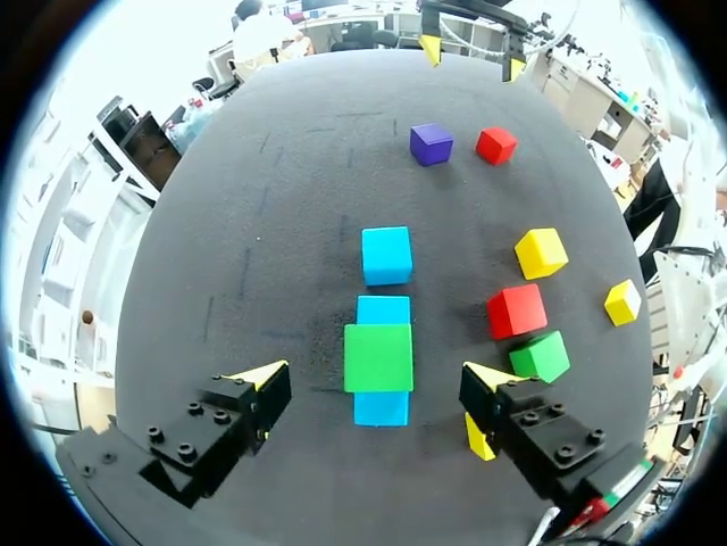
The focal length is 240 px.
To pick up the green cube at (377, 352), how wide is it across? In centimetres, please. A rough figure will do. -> roughly 3 centimetres
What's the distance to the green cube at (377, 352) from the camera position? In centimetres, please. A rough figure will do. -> roughly 10 centimetres
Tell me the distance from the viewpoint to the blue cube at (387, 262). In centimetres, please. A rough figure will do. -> roughly 15 centimetres
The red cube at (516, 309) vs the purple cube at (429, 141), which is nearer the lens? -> the red cube
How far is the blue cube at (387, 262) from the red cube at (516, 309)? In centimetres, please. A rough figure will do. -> roughly 9 centimetres
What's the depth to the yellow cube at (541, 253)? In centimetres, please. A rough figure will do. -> roughly 15 centimetres
